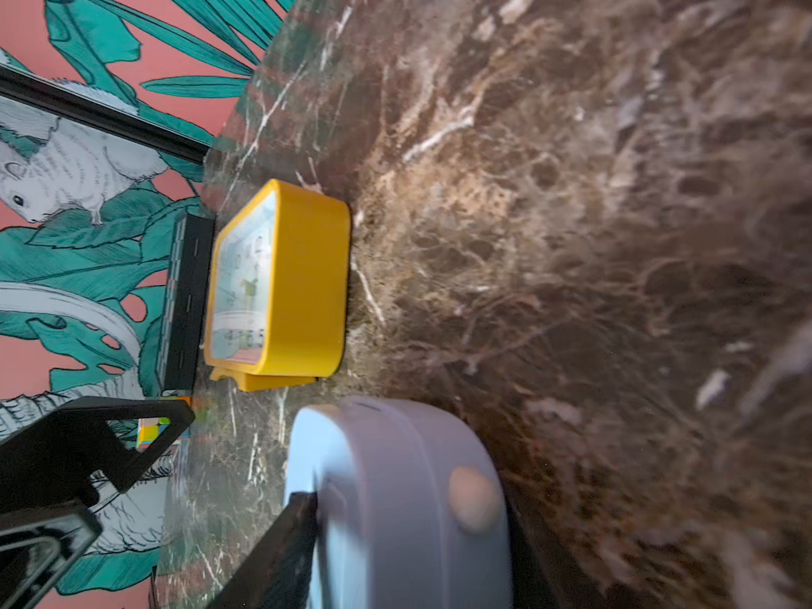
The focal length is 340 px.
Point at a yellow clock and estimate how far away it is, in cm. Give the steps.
Position in the image: (302, 285)
Edges: (269, 389), (290, 184)
Apparent size = √((290 - 269)² + (389 - 184)²) = 206 px
Real size ≈ 10.5 cm
Distance = focal length · real size / apparent size = 340 · 10.5 / 206 = 17.3 cm
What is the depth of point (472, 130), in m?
0.133
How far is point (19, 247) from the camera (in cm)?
51.7
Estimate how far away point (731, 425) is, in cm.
7.0
